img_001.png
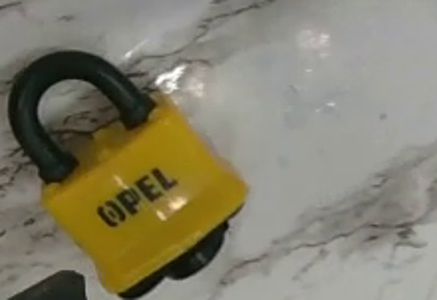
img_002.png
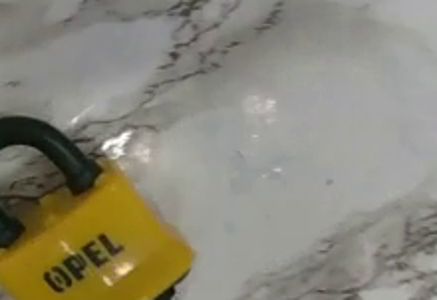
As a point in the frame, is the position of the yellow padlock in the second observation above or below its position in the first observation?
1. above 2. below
2. below
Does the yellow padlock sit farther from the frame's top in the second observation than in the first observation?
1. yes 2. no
1. yes
